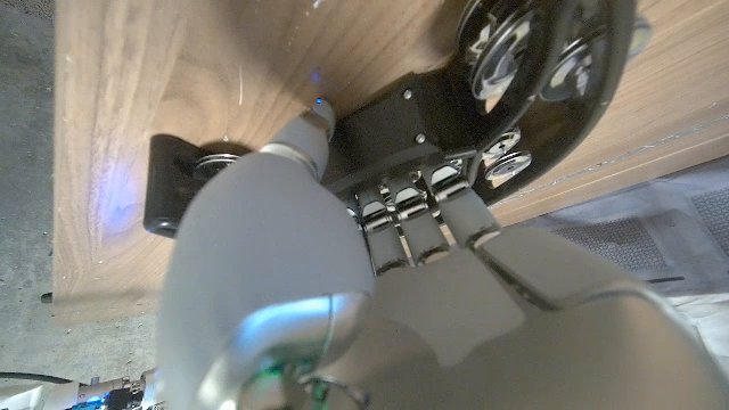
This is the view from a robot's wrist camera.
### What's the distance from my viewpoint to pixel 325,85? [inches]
4.9 inches

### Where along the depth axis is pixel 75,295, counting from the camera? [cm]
39.7 centimeters

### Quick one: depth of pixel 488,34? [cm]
9.6 centimeters

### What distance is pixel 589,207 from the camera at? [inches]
21.4 inches

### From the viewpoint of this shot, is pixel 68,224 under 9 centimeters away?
no

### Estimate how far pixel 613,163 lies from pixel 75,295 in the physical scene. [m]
0.809 meters

